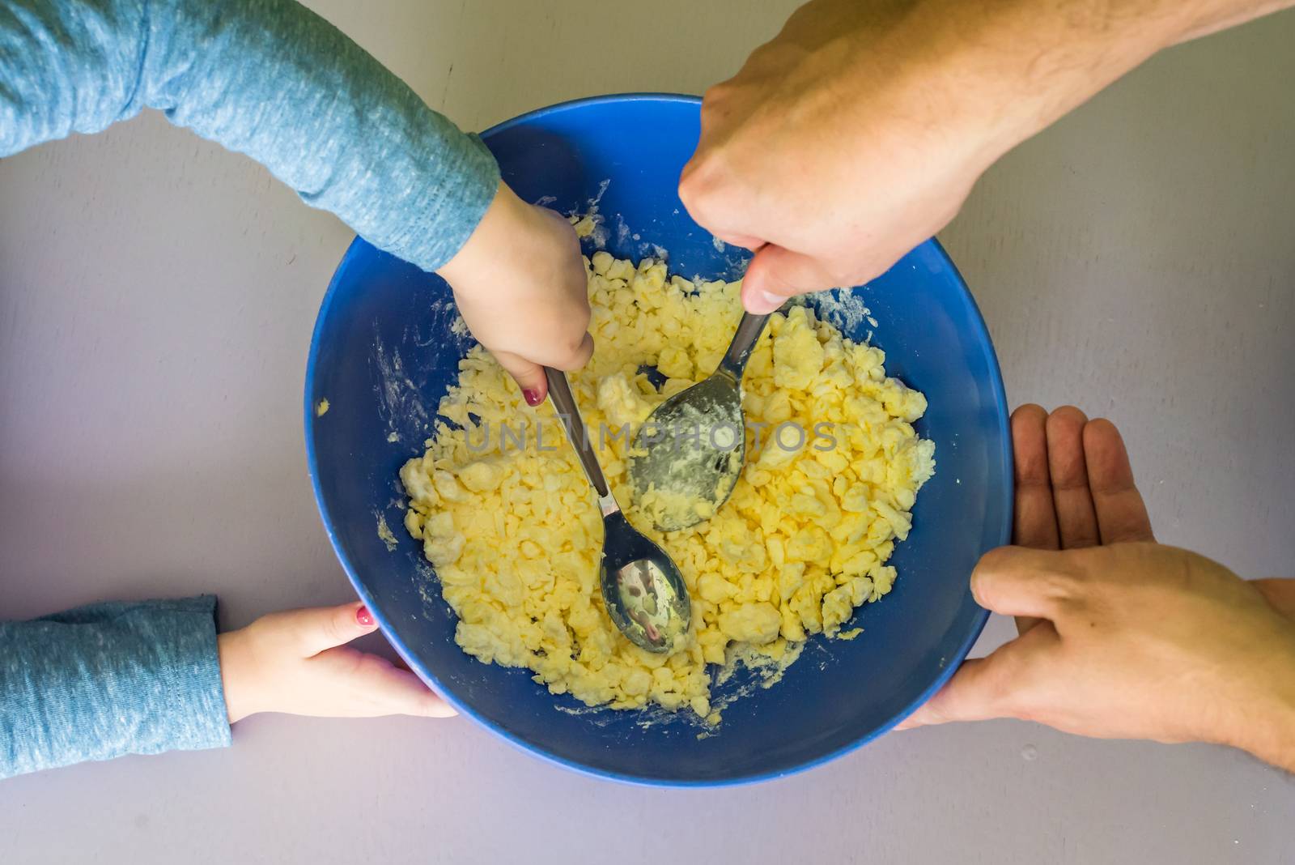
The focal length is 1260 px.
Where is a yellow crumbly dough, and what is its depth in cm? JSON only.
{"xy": [723, 560], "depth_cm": 55.0}
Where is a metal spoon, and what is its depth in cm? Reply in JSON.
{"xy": [627, 551], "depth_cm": 53.6}
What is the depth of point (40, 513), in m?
0.561
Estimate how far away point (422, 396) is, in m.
0.550
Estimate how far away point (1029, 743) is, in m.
0.548
